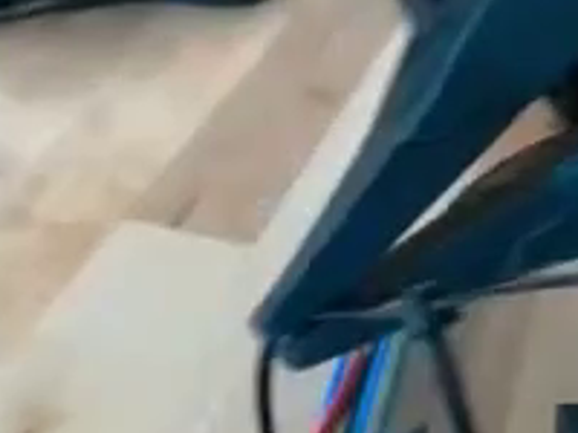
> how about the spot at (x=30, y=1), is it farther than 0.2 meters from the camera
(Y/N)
Y
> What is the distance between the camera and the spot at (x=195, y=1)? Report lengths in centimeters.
The spot at (x=195, y=1) sits 43.6 centimeters from the camera.
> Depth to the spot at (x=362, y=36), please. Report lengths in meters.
The distance between the lens and the spot at (x=362, y=36) is 0.412 meters.
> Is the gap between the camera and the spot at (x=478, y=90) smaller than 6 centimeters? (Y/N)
N
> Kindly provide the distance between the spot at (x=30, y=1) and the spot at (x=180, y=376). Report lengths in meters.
The distance of the spot at (x=30, y=1) from the spot at (x=180, y=376) is about 0.233 meters.
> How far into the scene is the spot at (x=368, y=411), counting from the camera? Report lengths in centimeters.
The spot at (x=368, y=411) appears at a camera distance of 22.3 centimeters.
